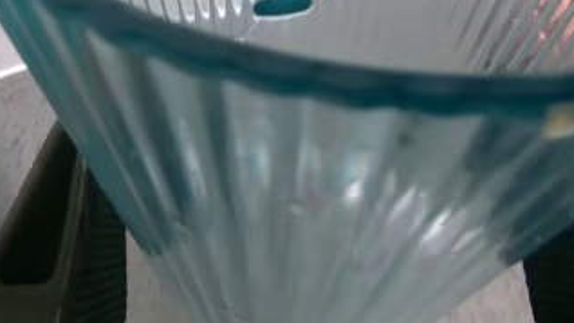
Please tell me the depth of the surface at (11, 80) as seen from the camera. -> 38 cm
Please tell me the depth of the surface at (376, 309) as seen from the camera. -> 8 cm
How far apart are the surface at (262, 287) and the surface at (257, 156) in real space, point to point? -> 3 cm
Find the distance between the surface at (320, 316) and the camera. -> 9 cm
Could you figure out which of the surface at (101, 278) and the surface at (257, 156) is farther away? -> the surface at (101, 278)
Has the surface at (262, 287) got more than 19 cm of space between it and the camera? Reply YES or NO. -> NO
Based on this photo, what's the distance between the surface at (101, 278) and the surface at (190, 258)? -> 2 cm
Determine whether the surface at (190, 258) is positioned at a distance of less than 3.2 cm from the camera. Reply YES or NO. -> NO
